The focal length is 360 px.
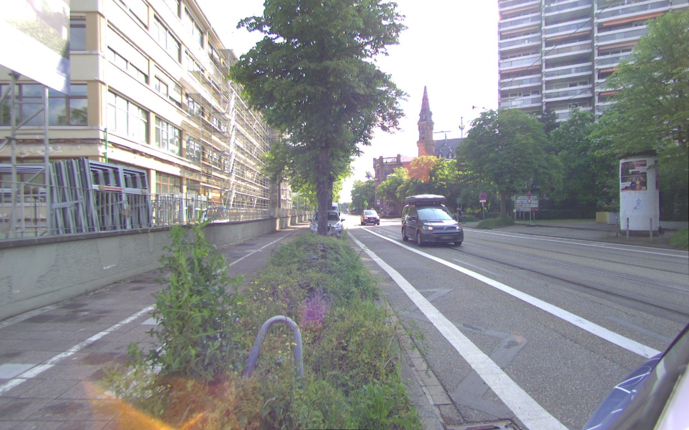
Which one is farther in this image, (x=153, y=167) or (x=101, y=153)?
(x=153, y=167)

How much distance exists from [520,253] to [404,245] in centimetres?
512

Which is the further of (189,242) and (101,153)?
(101,153)

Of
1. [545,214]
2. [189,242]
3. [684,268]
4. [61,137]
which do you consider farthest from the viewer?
[545,214]

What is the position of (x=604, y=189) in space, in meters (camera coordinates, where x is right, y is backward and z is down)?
(27.36, -36.83, -2.11)

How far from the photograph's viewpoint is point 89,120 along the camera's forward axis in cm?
2047

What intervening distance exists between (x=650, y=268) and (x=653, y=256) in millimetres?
2821

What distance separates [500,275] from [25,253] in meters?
8.44

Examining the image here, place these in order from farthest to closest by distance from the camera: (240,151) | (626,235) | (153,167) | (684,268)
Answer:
(240,151), (153,167), (626,235), (684,268)

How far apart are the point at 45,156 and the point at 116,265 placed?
60.9 ft

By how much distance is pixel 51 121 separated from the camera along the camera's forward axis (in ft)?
95.8

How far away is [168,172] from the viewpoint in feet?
97.4

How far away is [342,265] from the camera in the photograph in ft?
20.2

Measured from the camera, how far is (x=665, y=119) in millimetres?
17104

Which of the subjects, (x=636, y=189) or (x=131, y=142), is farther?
(x=131, y=142)

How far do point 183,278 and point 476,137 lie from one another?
31.6 meters

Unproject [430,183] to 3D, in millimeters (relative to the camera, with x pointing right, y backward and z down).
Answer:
(14241, -56040, -4176)

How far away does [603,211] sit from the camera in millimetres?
31027

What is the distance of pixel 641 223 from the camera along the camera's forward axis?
58.3ft

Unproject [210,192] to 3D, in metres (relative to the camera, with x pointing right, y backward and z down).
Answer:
(-13.92, -38.31, -1.89)

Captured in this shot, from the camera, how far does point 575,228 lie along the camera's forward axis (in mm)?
24999

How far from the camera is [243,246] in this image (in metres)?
15.3

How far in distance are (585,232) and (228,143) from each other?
112ft
